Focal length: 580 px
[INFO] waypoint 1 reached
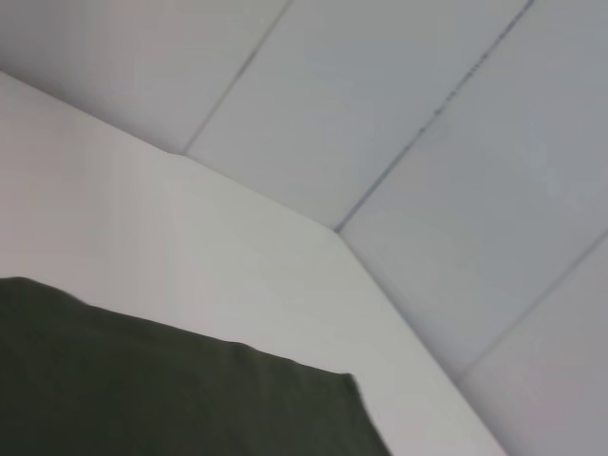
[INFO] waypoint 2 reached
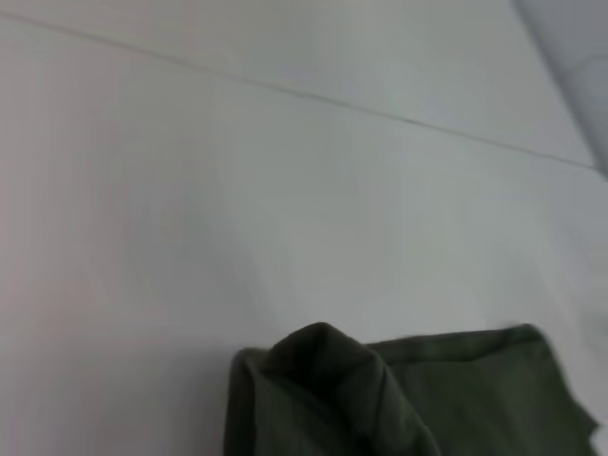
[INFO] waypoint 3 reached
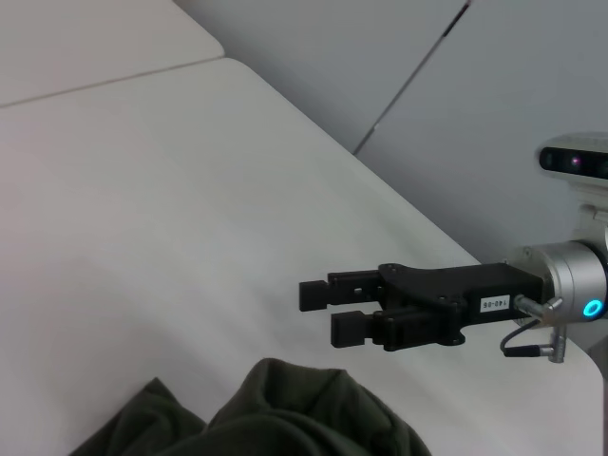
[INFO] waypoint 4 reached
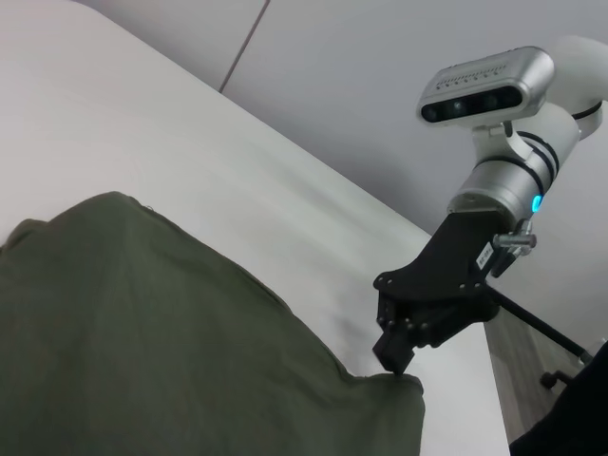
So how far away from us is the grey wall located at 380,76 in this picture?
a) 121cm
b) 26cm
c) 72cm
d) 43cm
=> c)
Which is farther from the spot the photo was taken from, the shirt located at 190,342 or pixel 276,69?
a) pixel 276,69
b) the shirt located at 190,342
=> a)
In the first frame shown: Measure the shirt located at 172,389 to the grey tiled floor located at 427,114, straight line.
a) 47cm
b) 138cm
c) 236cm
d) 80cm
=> d)
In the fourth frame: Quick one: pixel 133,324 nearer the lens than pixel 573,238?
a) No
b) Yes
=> b)
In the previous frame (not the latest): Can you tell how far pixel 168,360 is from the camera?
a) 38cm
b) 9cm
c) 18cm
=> a)
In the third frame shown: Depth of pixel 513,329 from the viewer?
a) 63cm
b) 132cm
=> a)
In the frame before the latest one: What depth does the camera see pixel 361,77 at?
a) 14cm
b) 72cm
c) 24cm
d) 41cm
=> b)
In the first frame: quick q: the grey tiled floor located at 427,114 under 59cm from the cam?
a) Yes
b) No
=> b)
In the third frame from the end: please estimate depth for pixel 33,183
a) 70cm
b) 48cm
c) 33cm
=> c)
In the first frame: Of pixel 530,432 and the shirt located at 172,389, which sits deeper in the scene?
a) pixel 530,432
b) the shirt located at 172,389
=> a)
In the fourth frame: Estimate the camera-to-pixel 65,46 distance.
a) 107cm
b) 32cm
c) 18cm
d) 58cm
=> d)
